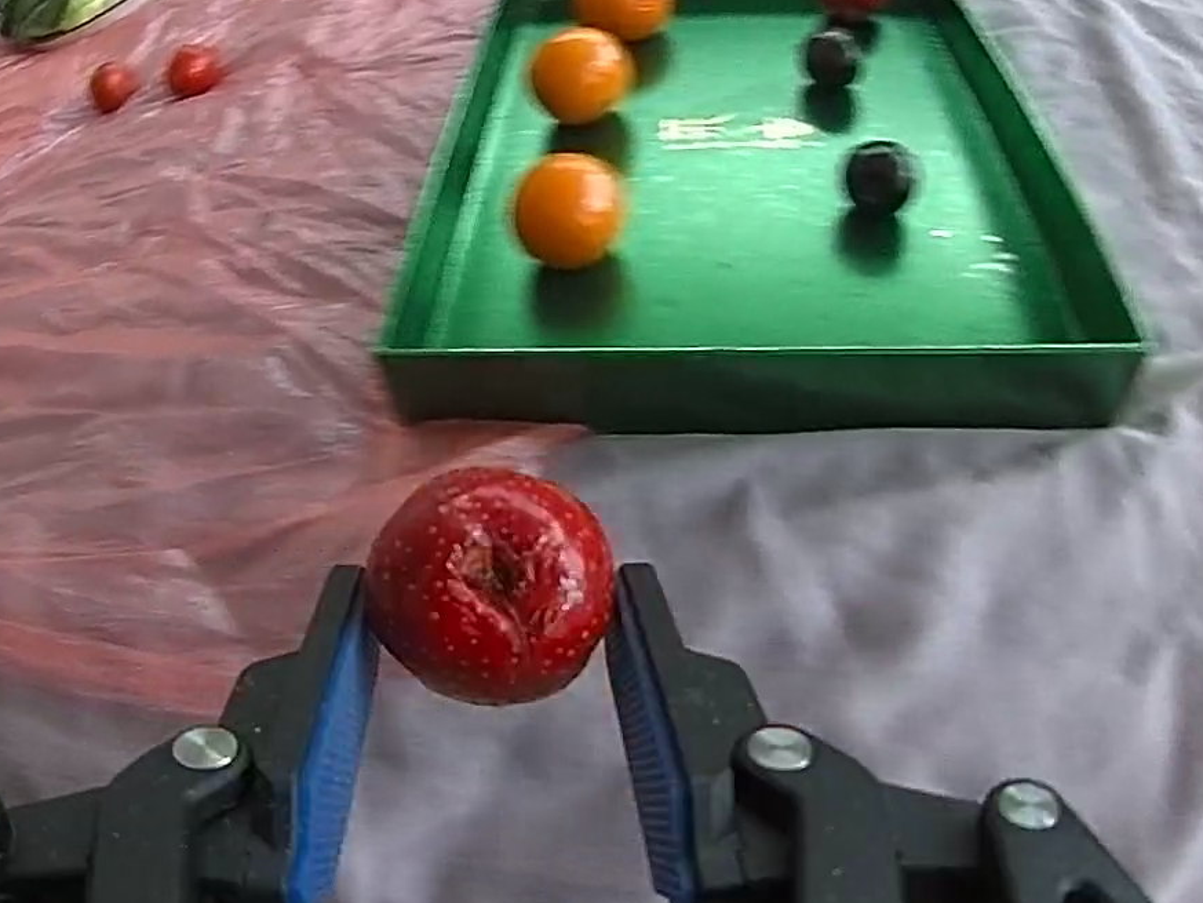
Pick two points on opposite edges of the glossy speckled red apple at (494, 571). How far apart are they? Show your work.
Physical size ≈ 3.0 cm
Edge pixels: (450, 698), (529, 476)
Size in pixels = √((529 - 450)² + (698 - 476)²) = 236 px
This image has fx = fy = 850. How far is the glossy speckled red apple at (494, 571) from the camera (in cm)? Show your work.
Depth = focal length × physical size / size in pixels = 850 × 3.0 / 236 = 10.8 cm
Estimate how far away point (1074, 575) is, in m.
0.17
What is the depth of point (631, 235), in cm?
29.0
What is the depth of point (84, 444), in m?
0.28
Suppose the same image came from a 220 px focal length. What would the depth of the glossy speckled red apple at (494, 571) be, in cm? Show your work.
Depth = focal length × physical size / size in pixels = 220 × 3.0 / 236 = 2.8 cm
